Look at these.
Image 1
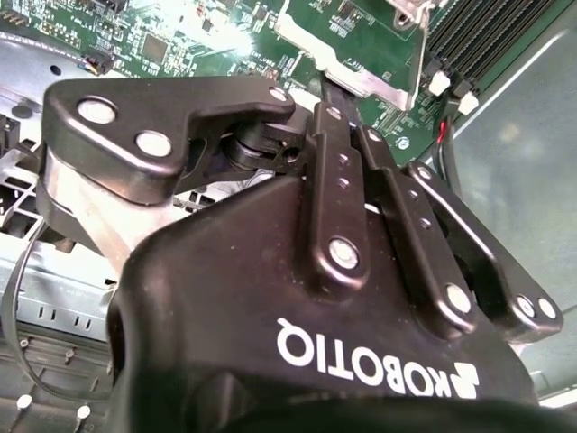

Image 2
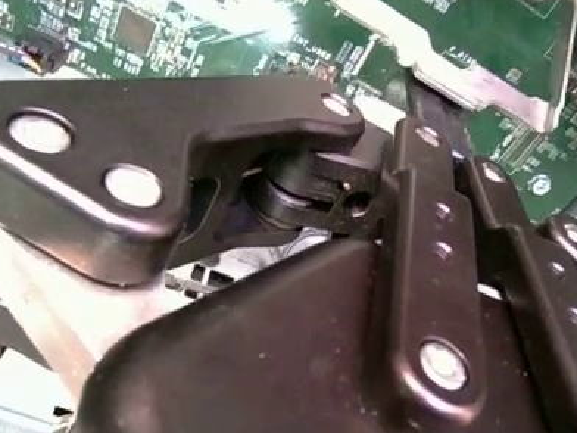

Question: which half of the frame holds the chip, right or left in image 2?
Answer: left

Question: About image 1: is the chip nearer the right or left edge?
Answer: left

